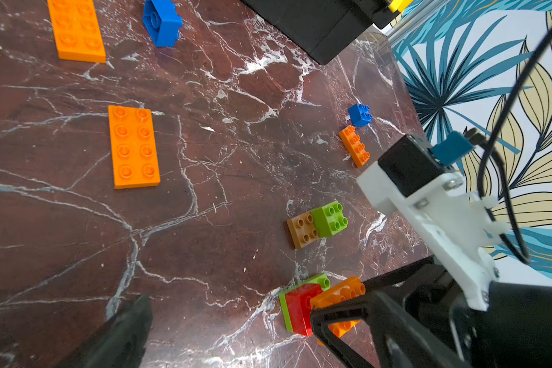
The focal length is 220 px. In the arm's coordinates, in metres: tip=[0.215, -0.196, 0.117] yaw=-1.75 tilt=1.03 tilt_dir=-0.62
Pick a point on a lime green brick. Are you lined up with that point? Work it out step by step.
Lime green brick: pixel (331, 222)
Spot straight below the gripper: (179, 294)
Offset right in the image ~ 0.151 m
Offset up in the image ~ 0.065 m
Image right, in the arm's axes = (cos(yaw), sin(yaw)) = (cos(-1.75), sin(-1.75)) = (-0.178, -0.984)
Image up, in the arm's axes = (-sin(yaw), cos(yaw)) = (0.984, -0.178)
Move = offset right * image right + offset up * image up = 0.151 * (-0.178, -0.984) + 0.065 * (0.984, -0.178) = (0.037, -0.160) m
Target = tip + move = (0.215, -0.196) + (0.037, -0.160) = (0.252, -0.356) m
Length of the move = sqrt(0.037**2 + (-0.160)**2) = 0.164 m
Lined up (within 0.02 m)? 0.164 >= 0.02, so no
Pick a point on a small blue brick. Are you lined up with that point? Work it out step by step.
Small blue brick: pixel (162, 20)
Spot straight below the gripper: (179, 294)
Offset right in the image ~ -0.055 m
Offset up in the image ~ 0.219 m
Image right, in the arm's axes = (cos(yaw), sin(yaw)) = (cos(-1.75), sin(-1.75)) = (-0.178, -0.984)
Image up, in the arm's axes = (-sin(yaw), cos(yaw)) = (0.984, -0.178)
Move = offset right * image right + offset up * image up = -0.055 * (-0.178, -0.984) + 0.219 * (0.984, -0.178) = (0.225, 0.015) m
Target = tip + move = (0.215, -0.196) + (0.225, 0.015) = (0.440, -0.181) m
Length of the move = sqrt(0.225**2 + 0.015**2) = 0.225 m
Lined up (within 0.02 m)? 0.225 >= 0.02, so no
